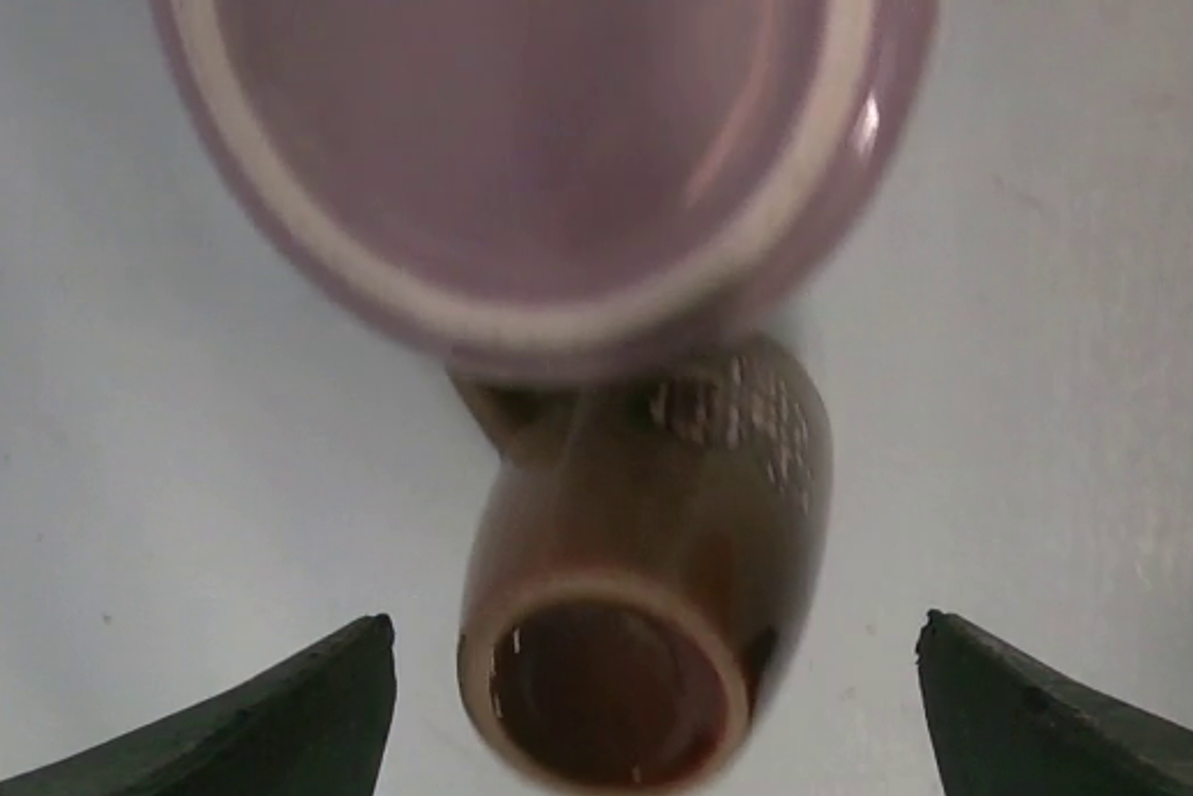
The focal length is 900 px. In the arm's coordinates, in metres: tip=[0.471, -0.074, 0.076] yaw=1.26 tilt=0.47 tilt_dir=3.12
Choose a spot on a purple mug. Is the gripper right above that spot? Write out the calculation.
Purple mug: at (522, 132)
Spot straight below the gripper: (653, 623)
Error right in the picture ≈ -0.008 m
Error up in the picture ≈ 0.076 m
Picture right, in the arm's axes = (cos(yaw), sin(yaw)) = (cos(1.26), sin(1.26)) = (0.306, 0.952)
Picture up, in the arm's axes = (-sin(yaw), cos(yaw)) = (-0.952, 0.306)
Move = error right × picture right + error up × picture up = -0.008 × (0.306, 0.952) + 0.076 × (-0.952, 0.306) = (-0.075, 0.016) m
Goal = tip + move = (0.471, -0.074) + (-0.075, 0.016) = (0.396, -0.058) m
Length of the move = √((-0.075)² + 0.016²) = 0.077 m
Lined up (within 0.02 m)? 0.077 ≥ 0.02, so no
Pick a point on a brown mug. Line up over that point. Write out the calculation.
Brown mug: at (661, 513)
Spot straight below the gripper: (653, 623)
Error right in the picture ≈ 0.003 m
Error up in the picture ≈ 0.026 m
Picture right, in the arm's axes = (cos(yaw), sin(yaw)) = (cos(1.26), sin(1.26)) = (0.306, 0.952)
Picture up, in the arm's axes = (-sin(yaw), cos(yaw)) = (-0.952, 0.306)
Move = error right × picture right + error up × picture up = 0.003 × (0.306, 0.952) + 0.026 × (-0.952, 0.306) = (-0.024, 0.011) m
Goal = tip + move = (0.471, -0.074) + (-0.024, 0.011) = (0.447, -0.063) m
Length of the move = √((-0.024)² + 0.011²) = 0.026 m
Lined up to begin with (within 0.02 m)? 0.026 ≥ 0.02, so no
